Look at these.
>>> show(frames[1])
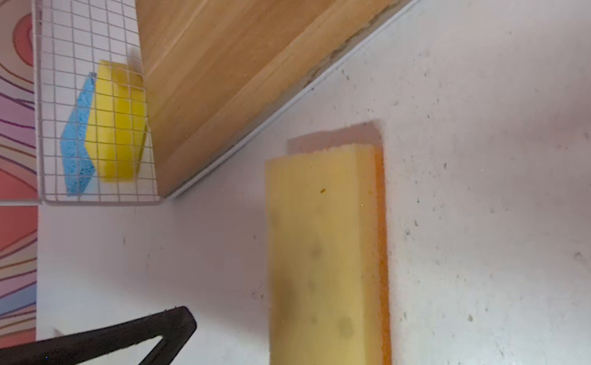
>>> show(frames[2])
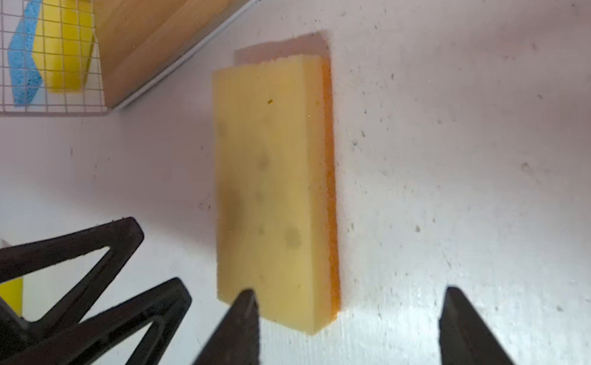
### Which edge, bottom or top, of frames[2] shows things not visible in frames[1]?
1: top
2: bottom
2

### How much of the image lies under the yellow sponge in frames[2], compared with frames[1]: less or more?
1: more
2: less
1

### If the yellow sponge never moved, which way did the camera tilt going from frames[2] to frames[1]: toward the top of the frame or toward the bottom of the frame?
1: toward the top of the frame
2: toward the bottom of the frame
1

